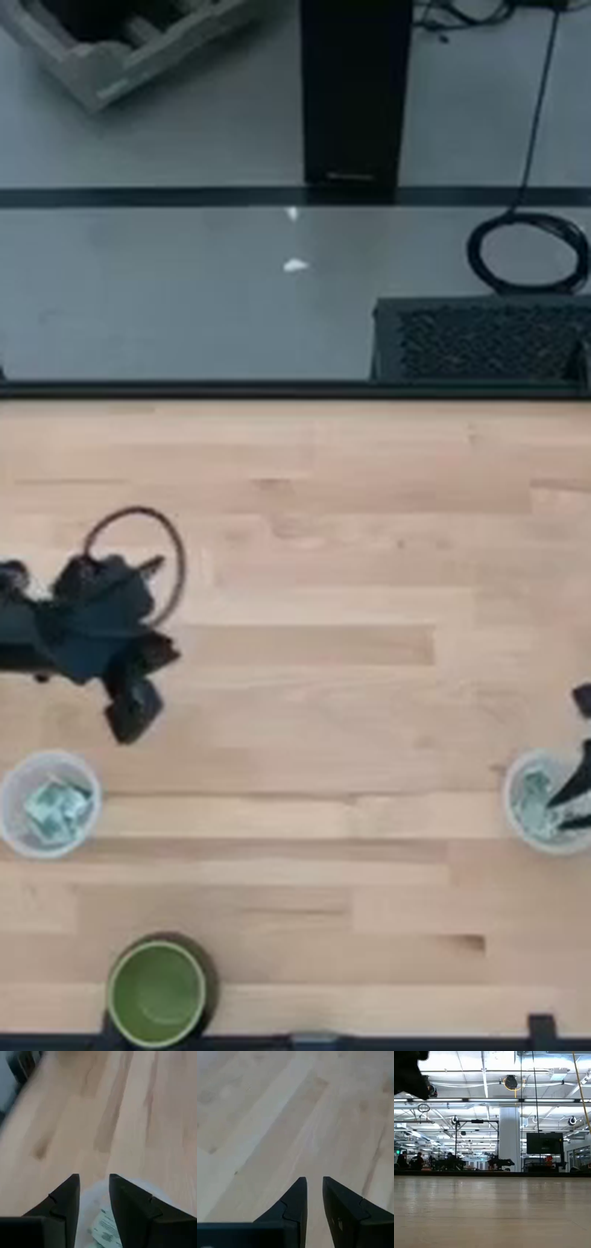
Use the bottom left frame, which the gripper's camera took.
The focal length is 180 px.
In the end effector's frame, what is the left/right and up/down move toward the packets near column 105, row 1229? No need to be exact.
You'd go 2 centimeters to the right and 10 centimeters down.
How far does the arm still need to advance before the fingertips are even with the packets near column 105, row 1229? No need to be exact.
I'd say 6 centimeters.
